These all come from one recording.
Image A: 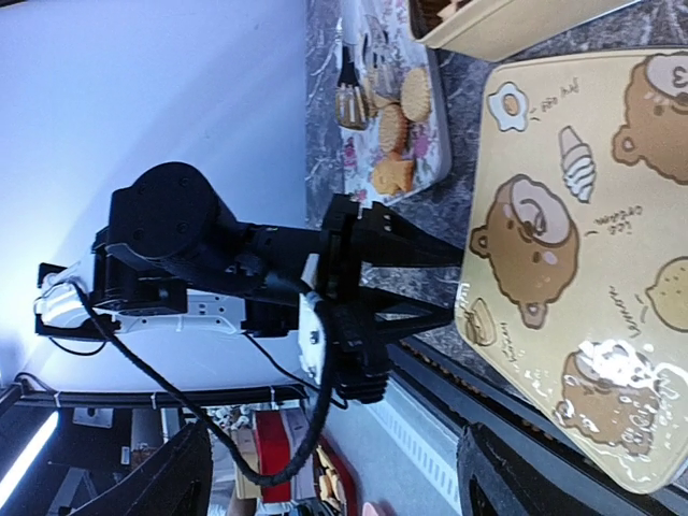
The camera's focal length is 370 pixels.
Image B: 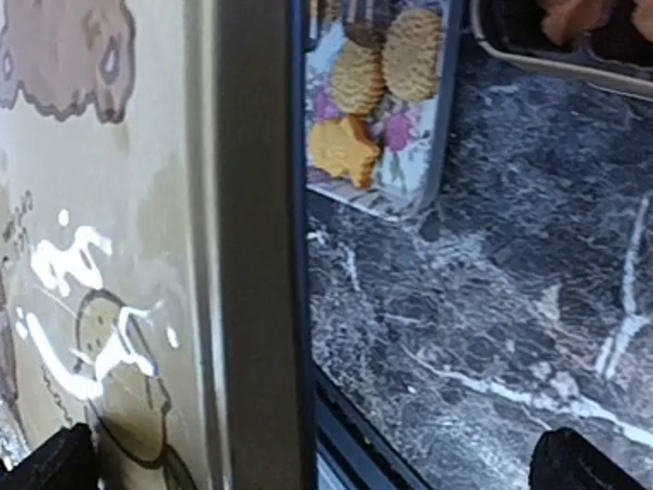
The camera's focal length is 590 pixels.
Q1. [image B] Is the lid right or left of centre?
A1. Left.

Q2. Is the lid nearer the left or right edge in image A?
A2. Right.

